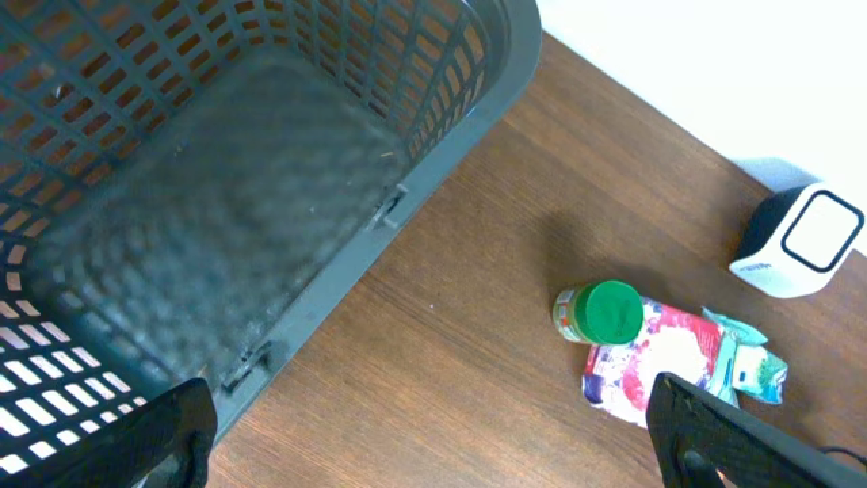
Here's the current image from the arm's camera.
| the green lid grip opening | 7 cm |
